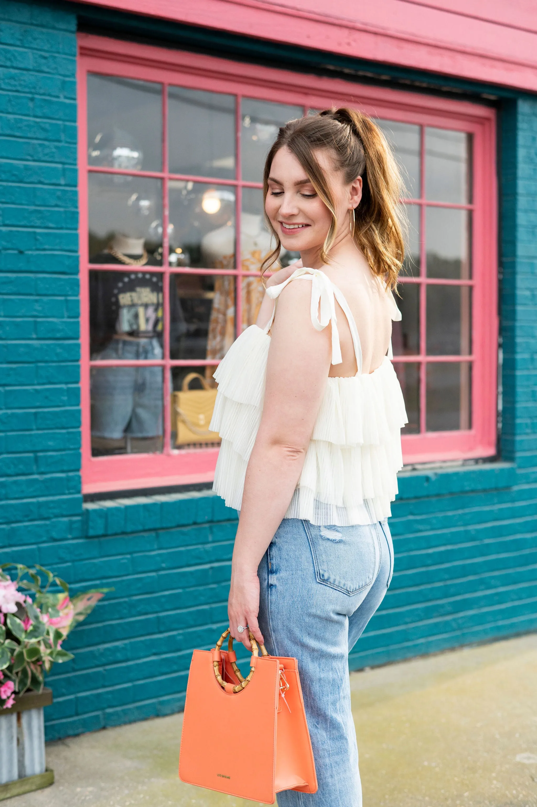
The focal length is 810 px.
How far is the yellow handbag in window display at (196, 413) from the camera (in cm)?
368.0
